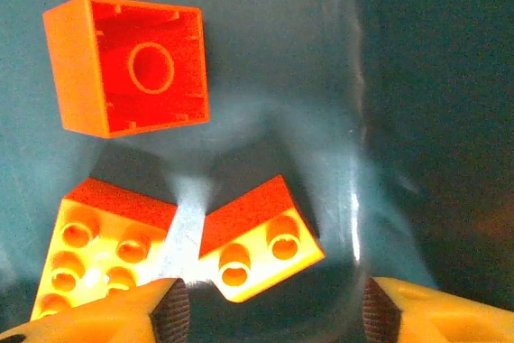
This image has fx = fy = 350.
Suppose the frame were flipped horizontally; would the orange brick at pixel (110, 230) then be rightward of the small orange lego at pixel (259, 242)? Yes
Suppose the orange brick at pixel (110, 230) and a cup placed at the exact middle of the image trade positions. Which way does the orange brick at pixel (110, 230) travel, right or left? Right
